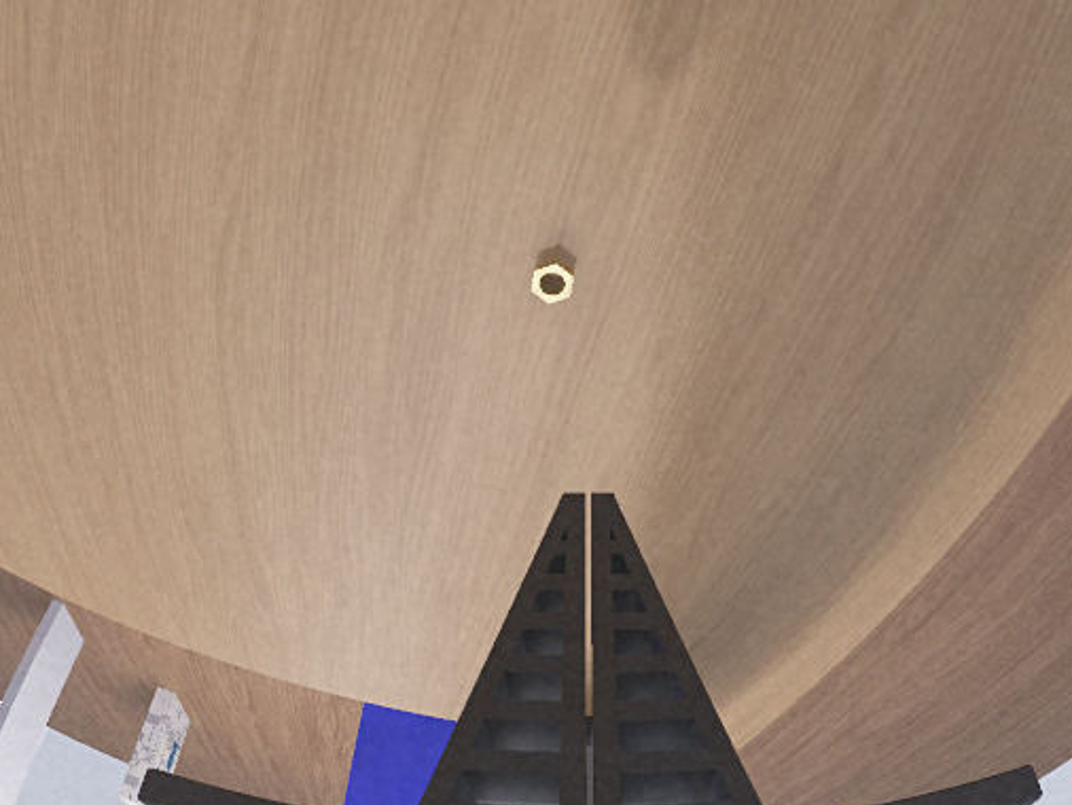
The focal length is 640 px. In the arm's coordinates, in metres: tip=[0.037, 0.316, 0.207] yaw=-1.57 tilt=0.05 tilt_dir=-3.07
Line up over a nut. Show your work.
Nut: pixel (547, 289)
Going straight down, the gripper lands at: (587, 270)
Error right in the image ≈ -0.013 m
Error up in the image ≈ -0.005 m
Image right, in the arm's axes = (cos(yaw), sin(yaw)) = (cos(-1.57), sin(-1.57)) = (0.001, -1.000)
Image up, in the arm's axes = (-sin(yaw), cos(yaw)) = (1.000, 0.001)
Move = error right × image right + error up × image up = -0.013 × (0.001, -1.000) + (-0.005) × (1.000, 0.001) = (-0.005, 0.013) m
New position = tip + move = (0.037, 0.316) + (-0.005, 0.013) = (0.032, 0.329) m
Length of the move = √((-0.005)² + 0.013²) = 0.014 m
Lined up before the move (within 0.02 m)? 0.014 < 0.02, so yes
